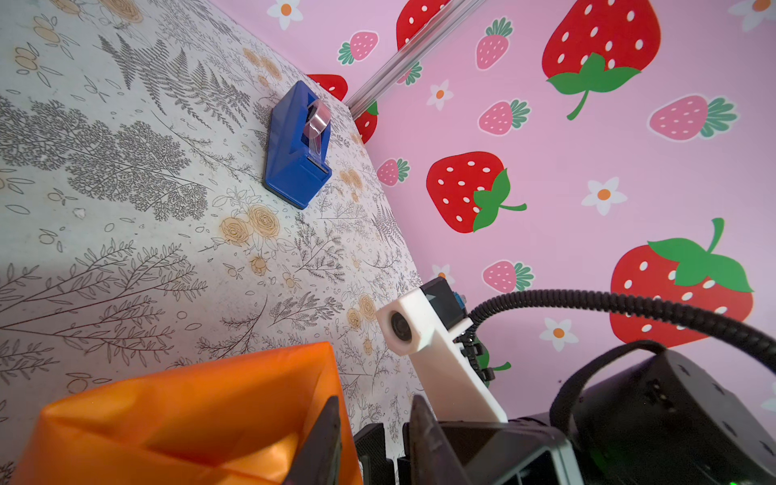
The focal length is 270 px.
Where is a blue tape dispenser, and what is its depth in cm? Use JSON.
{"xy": [297, 172], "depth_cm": 31.1}
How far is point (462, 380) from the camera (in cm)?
12.7
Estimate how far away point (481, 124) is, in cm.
58.0
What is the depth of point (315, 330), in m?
0.292
